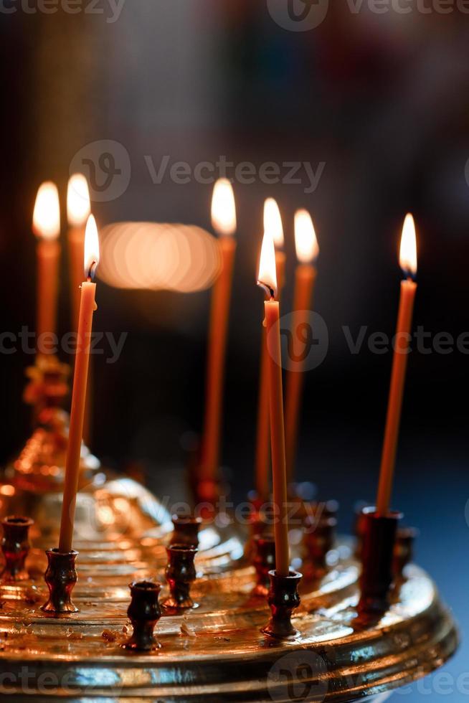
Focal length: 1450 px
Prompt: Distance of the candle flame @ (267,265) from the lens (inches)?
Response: 26.1

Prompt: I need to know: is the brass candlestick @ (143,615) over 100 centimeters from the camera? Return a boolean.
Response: False

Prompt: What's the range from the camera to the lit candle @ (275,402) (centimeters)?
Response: 65.8

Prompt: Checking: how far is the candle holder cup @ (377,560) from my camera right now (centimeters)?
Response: 75.2

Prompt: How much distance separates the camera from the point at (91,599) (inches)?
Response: 27.5

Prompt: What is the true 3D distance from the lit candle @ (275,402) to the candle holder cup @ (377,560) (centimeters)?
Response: 13.9

